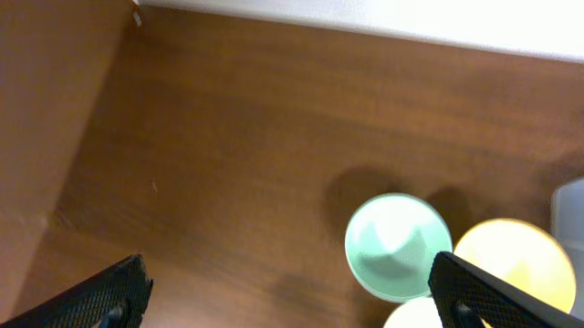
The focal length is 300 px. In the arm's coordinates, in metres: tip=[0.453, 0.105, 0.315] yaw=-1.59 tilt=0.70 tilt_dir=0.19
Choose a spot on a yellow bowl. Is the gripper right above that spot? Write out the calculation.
Yellow bowl: at (505, 245)
Going straight down, the gripper lands at: (331, 242)
Gap right in the image ≈ 0.213 m
Gap up in the image ≈ -0.001 m
Image right, in the arm's axes = (cos(yaw), sin(yaw)) = (cos(-1.59), sin(-1.59)) = (-0.019, -1.000)
Image up, in the arm's axes = (-sin(yaw), cos(yaw)) = (1.000, -0.019)
Move = gap right × image right + gap up × image up = 0.213 × (-0.019, -1.000) + (-0.001) × (1.000, -0.019) = (-0.005, -0.213) m
New position = tip + move = (0.453, 0.105) + (-0.005, -0.213) = (0.448, -0.108) m
Length of the move = √((-0.005)² + (-0.213)²) = 0.213 m
Lined up (within 0.02 m)? 0.213 ≥ 0.02, so no
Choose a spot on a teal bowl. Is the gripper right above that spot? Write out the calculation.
Teal bowl: at (398, 235)
Going straight down, the gripper lands at: (331, 242)
Gap right in the image ≈ 0.088 m
Gap up in the image ≈ 0.010 m
Image right, in the arm's axes = (cos(yaw), sin(yaw)) = (cos(-1.59), sin(-1.59)) = (-0.019, -1.000)
Image up, in the arm's axes = (-sin(yaw), cos(yaw)) = (1.000, -0.019)
Move = gap right × image right + gap up × image up = 0.088 × (-0.019, -1.000) + 0.010 × (1.000, -0.019) = (0.008, -0.088) m
New position = tip + move = (0.453, 0.105) + (0.008, -0.088) = (0.461, 0.017) m
Length of the move = √(0.008² + (-0.088)²) = 0.088 m
Lined up (within 0.02 m)? 0.088 ≥ 0.02, so no
